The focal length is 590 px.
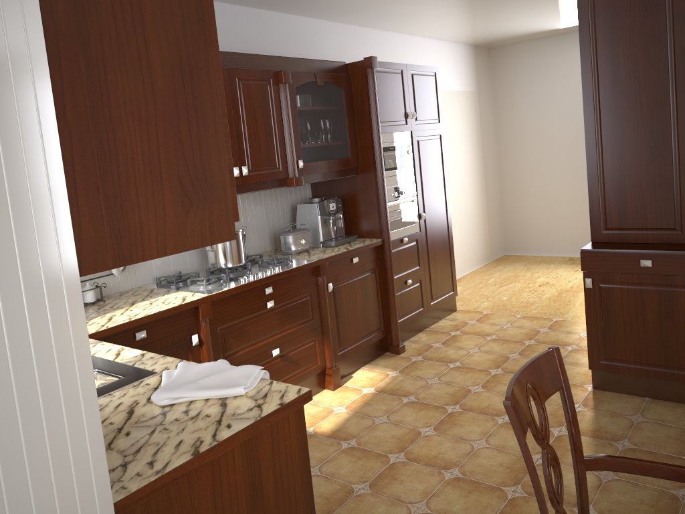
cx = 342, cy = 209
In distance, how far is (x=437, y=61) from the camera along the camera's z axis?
595 cm

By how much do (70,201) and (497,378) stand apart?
9.81 feet

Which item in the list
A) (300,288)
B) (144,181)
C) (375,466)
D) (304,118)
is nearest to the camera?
(144,181)

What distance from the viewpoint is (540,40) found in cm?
657

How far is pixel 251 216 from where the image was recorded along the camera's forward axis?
154 inches

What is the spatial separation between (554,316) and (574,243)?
2319 millimetres

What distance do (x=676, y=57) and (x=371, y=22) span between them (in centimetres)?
250

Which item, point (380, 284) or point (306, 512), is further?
point (380, 284)

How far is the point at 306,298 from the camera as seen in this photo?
11.4 feet

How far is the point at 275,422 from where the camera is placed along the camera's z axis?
150cm

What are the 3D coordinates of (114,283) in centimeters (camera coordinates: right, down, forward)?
(-121, 39, 314)

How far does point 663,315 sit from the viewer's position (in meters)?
2.94

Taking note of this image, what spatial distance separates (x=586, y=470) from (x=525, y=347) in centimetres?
272

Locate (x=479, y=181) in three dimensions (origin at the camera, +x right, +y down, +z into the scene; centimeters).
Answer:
(155, -31, 666)

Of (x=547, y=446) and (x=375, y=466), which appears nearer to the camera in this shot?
(x=547, y=446)

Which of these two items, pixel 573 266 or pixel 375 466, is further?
pixel 573 266

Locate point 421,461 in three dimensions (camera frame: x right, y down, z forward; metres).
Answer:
(0.36, 1.15, 2.70)

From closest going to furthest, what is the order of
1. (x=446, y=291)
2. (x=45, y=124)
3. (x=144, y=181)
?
(x=45, y=124) < (x=144, y=181) < (x=446, y=291)

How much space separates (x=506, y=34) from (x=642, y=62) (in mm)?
3261

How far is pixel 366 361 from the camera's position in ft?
13.0

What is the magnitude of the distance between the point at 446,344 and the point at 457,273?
207 cm

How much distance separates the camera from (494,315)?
4.76m

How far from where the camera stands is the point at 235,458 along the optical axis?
1.39 metres
